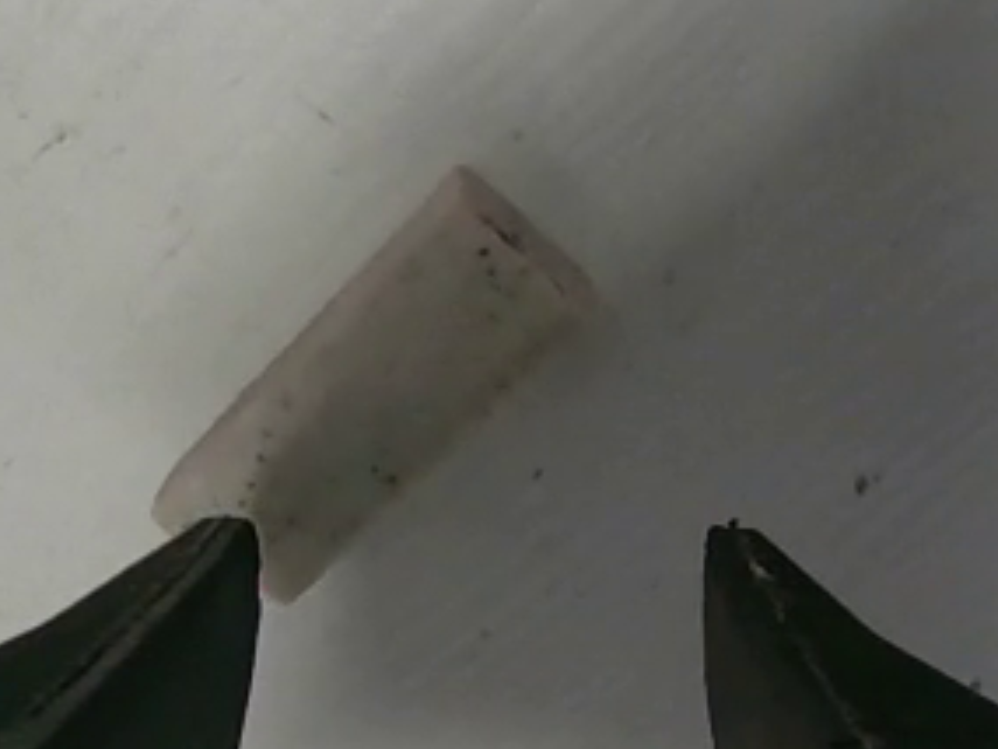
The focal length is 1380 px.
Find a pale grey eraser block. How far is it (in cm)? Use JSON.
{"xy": [372, 379], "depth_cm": 14.9}
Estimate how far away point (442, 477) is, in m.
0.168
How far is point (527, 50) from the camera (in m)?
0.144
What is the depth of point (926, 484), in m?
0.165
